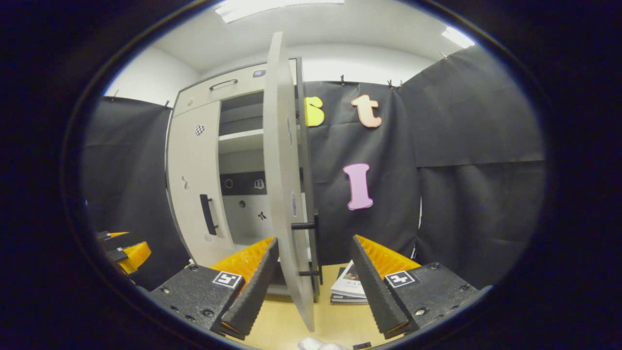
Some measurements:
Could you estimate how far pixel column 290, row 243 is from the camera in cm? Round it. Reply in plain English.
The image puts pixel column 290, row 243 at a depth of 16 cm.

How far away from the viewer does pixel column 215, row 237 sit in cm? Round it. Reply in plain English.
Measured from the camera, pixel column 215, row 237 is 42 cm away.

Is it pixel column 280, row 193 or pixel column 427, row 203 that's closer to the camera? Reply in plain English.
Comparing pixel column 280, row 193 with pixel column 427, row 203, the nearer to the camera is pixel column 280, row 193.

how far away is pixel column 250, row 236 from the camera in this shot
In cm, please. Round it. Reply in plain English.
The image puts pixel column 250, row 236 at a depth of 72 cm.

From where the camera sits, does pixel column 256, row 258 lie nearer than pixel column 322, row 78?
Yes.

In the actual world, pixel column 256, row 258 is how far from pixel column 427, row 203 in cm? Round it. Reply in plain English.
Measured point to point, pixel column 256, row 258 and pixel column 427, row 203 are 111 cm apart.

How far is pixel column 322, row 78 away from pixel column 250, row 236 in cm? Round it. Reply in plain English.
The segment joining pixel column 322, row 78 and pixel column 250, row 236 has a length of 127 cm.

